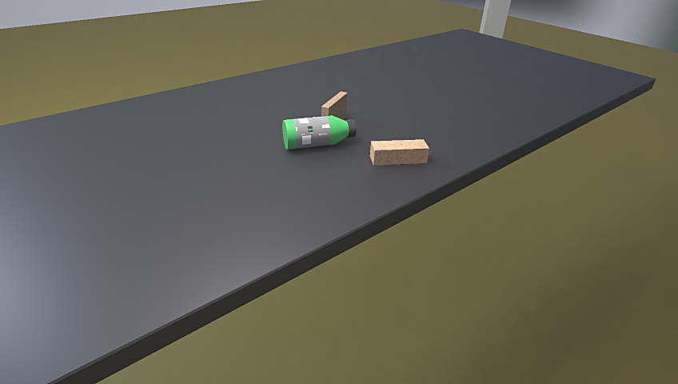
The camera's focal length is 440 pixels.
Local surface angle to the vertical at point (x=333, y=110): 1 degree
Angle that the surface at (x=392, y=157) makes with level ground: 90 degrees
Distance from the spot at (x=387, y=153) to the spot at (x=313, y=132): 0.126 meters
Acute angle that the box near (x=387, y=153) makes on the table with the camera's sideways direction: 8 degrees
